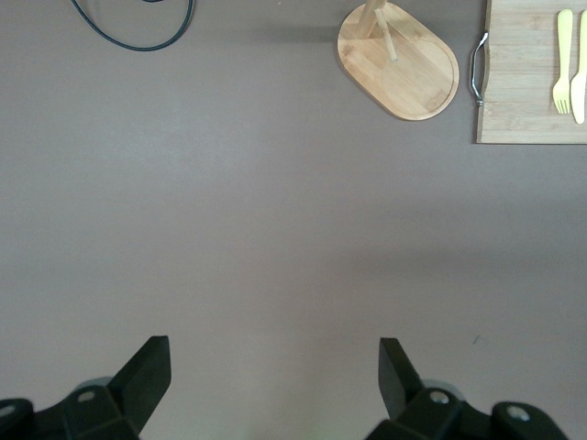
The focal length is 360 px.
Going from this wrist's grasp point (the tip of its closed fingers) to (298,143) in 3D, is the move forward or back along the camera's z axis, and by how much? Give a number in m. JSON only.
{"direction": "forward", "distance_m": 0.447}

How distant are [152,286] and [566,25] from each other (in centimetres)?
81.6

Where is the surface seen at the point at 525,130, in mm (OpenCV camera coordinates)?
(381, -156, 587)

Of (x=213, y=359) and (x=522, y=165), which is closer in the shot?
(x=522, y=165)

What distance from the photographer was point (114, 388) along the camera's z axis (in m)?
0.12

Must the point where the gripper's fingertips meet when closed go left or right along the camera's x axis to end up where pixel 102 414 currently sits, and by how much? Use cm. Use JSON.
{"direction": "left", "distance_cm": 4.2}

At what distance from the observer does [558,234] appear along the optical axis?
0.63m

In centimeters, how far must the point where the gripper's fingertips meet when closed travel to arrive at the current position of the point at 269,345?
52.7

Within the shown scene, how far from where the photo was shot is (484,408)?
0.68 metres

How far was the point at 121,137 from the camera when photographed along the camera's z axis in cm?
61.2

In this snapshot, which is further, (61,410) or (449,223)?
(449,223)

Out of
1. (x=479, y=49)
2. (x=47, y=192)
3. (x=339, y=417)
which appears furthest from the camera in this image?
(x=339, y=417)

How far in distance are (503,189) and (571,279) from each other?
21.2cm

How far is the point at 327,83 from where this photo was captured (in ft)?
1.96

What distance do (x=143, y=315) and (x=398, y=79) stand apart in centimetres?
61.6

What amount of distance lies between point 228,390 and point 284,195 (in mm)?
389

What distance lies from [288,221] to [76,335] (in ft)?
1.50

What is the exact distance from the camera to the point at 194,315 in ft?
2.15

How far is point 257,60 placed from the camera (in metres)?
0.59

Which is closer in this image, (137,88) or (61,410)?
(61,410)

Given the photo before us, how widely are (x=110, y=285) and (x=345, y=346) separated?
448 millimetres

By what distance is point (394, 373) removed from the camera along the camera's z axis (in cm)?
12.6

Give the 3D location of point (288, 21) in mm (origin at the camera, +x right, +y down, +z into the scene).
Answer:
(-13, -334, 583)

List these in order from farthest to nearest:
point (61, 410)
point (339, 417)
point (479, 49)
point (339, 417), point (479, 49), point (61, 410)

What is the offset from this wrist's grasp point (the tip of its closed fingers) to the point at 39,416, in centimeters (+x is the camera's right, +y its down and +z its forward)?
(-6.4, -0.7, -6.2)

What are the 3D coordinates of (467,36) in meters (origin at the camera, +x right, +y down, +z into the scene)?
(0.283, -0.311, 0.583)

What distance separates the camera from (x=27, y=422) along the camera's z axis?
3.81 inches
